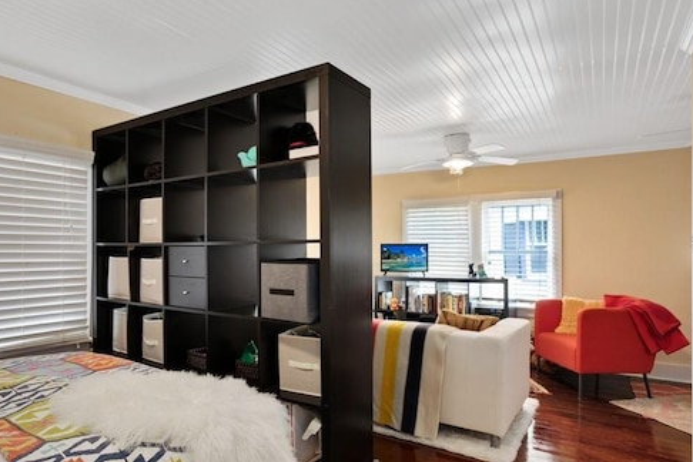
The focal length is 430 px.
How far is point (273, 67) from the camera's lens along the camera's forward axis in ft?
8.89

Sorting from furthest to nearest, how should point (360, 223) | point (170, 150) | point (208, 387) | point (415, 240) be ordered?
1. point (415, 240)
2. point (170, 150)
3. point (360, 223)
4. point (208, 387)

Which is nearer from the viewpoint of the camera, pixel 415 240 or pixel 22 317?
pixel 22 317

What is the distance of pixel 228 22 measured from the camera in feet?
7.09

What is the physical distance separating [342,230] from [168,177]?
1282 mm

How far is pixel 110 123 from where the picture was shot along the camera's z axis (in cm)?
318

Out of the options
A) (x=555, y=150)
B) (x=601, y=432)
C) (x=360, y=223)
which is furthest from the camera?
(x=555, y=150)

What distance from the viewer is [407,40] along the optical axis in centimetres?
242

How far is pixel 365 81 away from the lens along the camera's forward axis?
118 inches

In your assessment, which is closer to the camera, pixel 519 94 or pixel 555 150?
pixel 519 94

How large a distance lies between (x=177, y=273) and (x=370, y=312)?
1215 millimetres

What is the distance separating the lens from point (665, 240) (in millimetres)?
4856

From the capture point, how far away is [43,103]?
2.73m

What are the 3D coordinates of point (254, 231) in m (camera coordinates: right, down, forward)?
(-0.60, 0.01, 2.76)

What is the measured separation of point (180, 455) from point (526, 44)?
8.49 feet

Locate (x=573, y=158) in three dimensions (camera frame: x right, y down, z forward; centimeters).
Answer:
(265, -84, 530)

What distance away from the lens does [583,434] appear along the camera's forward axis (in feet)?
10.5

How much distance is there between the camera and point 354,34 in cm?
234

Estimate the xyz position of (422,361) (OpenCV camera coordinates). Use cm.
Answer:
(52, 91, 302)

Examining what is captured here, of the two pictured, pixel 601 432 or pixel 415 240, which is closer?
pixel 601 432

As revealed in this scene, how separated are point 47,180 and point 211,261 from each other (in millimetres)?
1319

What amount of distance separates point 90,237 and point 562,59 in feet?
10.9

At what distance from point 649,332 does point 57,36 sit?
489 centimetres
